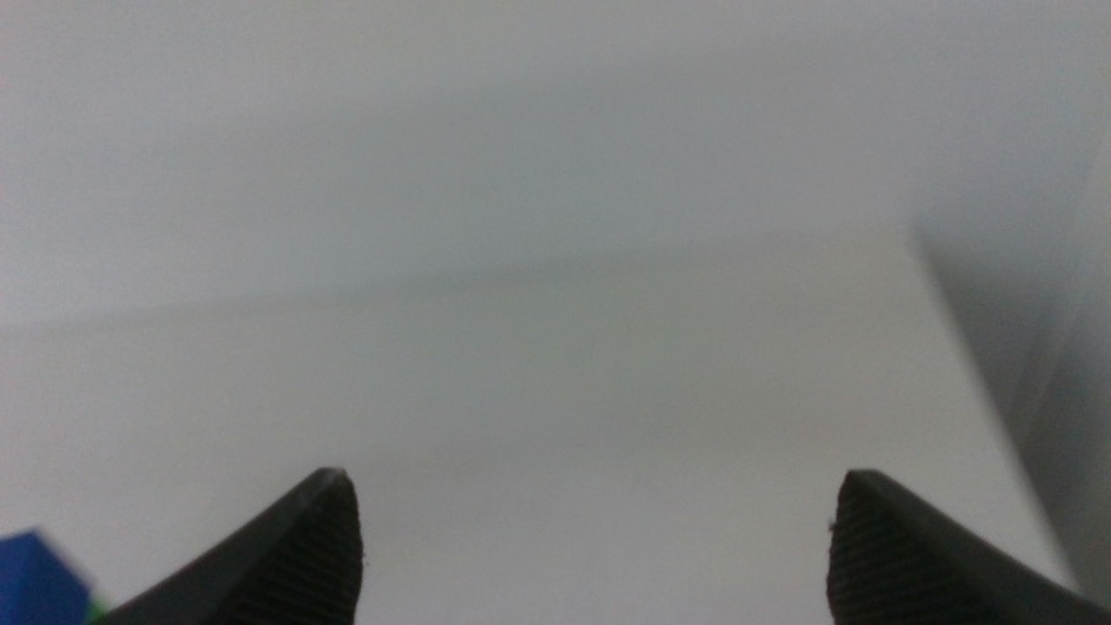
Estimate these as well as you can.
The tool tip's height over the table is thirty-two centimetres.
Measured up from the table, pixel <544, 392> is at zero centimetres.
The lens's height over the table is forty-two centimetres.
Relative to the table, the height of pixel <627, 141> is twelve centimetres.
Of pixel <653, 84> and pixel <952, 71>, pixel <653, 84> is higher.
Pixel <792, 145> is ten centimetres above the table.
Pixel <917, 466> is zero centimetres above the table.
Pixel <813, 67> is sixteen centimetres above the table.
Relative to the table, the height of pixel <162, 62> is twenty-three centimetres.
